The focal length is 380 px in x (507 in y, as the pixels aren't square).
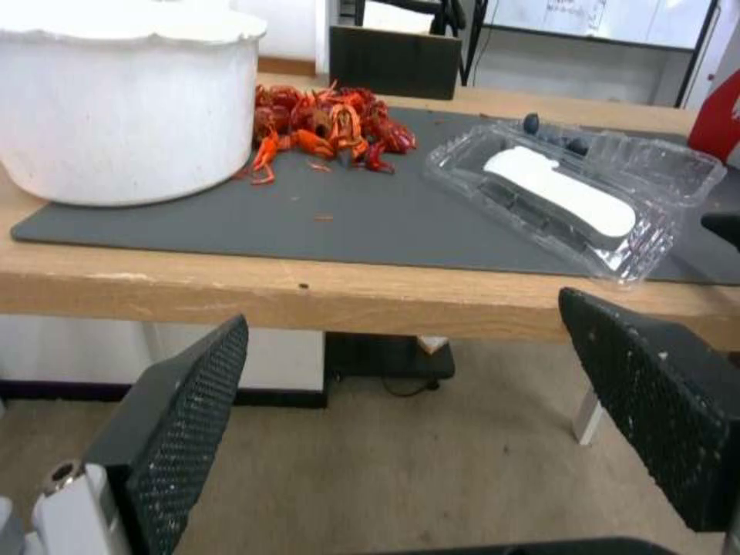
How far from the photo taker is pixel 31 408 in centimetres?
111.0

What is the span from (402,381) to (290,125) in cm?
97.9

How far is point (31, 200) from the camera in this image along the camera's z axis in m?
0.266

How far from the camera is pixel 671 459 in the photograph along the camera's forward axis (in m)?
0.075

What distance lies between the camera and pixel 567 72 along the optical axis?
9.064ft

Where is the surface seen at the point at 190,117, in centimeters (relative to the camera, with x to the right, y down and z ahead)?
(-12.7, -8.6, 26.2)

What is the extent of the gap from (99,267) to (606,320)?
25.0 centimetres

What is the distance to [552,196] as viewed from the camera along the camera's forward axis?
30.3 centimetres

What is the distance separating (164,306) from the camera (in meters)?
0.217

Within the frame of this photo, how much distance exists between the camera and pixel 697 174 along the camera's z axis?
0.349 meters

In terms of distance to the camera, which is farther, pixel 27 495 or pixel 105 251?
pixel 27 495

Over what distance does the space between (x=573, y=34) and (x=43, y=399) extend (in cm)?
300.8

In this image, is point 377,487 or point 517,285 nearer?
point 517,285

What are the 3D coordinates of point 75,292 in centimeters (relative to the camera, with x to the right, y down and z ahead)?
(-16.9, 0.5, 21.2)

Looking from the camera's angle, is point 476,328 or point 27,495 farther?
point 27,495

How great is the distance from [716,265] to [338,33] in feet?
1.800

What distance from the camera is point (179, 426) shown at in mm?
80

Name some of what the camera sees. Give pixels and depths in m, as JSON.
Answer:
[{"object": "white oblong sticker", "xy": [559, 189], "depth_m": 0.309}]
